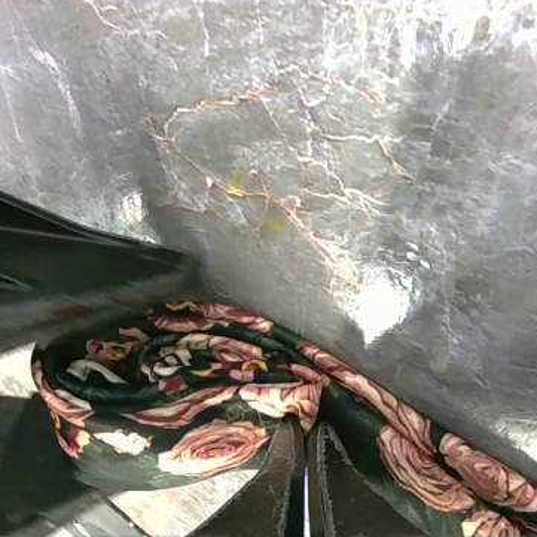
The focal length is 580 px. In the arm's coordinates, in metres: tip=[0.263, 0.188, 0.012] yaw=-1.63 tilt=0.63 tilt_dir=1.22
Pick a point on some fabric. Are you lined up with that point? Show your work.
Fabric: pixel (174, 396)
Going straight down, the gripper lands at: (327, 415)
Offset right in the image ~ -0.024 m
Offset up in the image ~ 0.017 m
Image right, in the arm's axes = (cos(yaw), sin(yaw)) = (cos(-1.63), sin(-1.63)) = (-0.059, -0.998)
Image up, in the arm's axes = (-sin(yaw), cos(yaw)) = (0.998, -0.059)
Move = offset right * image right + offset up * image up = -0.024 * (-0.059, -0.998) + 0.017 * (0.998, -0.059) = (0.018, 0.023) m
Goal = tip + move = (0.263, 0.188) + (0.018, 0.023) = (0.281, 0.211) m
Distance to move = sqrt(0.018**2 + 0.023**2) = 0.029 m
Lined up (within 0.02 m)? 0.029 >= 0.02, so no
